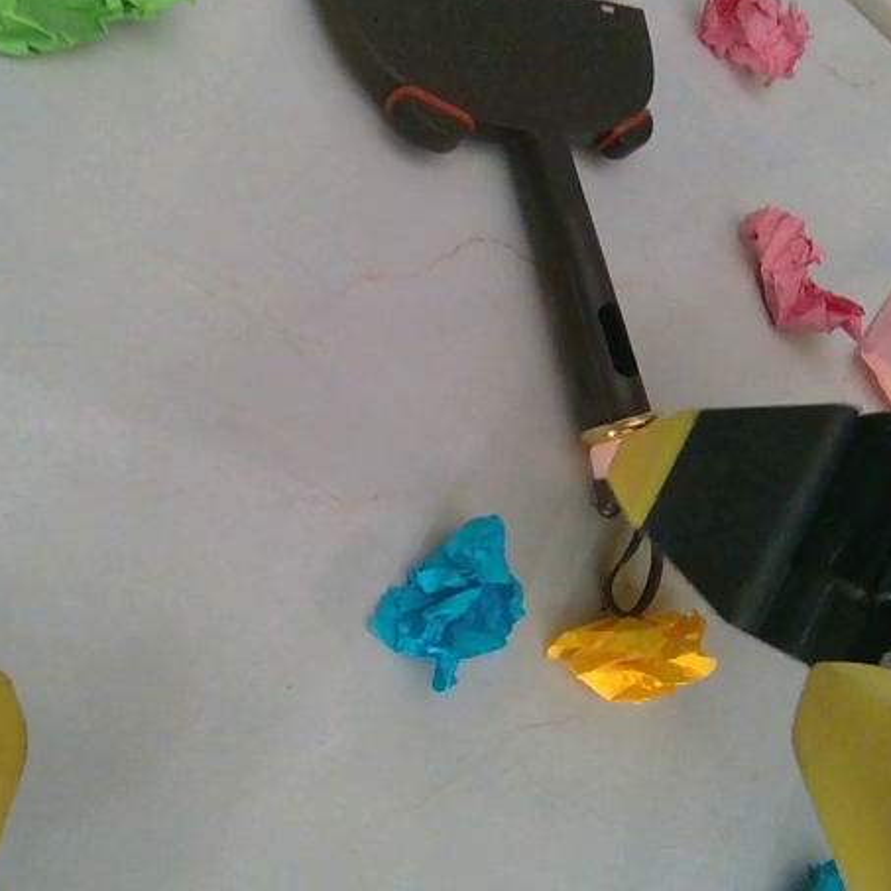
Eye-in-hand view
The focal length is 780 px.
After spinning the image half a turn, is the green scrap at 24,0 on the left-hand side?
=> no
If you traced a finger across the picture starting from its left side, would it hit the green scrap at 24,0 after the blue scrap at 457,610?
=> no
